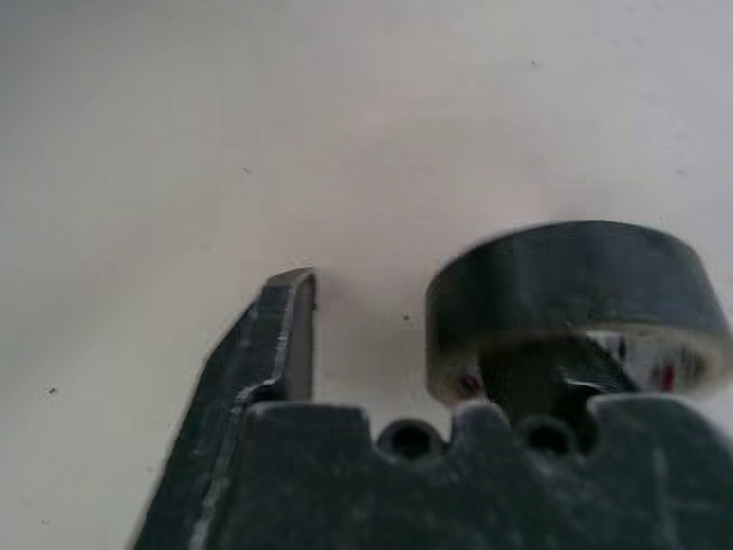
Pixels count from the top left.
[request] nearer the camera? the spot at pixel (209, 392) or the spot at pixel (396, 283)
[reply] spot at pixel (209, 392)
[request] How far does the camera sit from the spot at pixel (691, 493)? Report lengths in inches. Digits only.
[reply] 1.9
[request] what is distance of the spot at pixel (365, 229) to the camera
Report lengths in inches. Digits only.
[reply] 4.5
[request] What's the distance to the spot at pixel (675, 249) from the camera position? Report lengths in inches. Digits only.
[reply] 3.3
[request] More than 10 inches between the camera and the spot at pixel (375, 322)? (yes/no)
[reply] no
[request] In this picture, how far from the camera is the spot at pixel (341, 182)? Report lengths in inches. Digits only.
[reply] 4.6
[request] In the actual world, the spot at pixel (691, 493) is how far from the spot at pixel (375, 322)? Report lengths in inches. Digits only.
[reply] 2.7
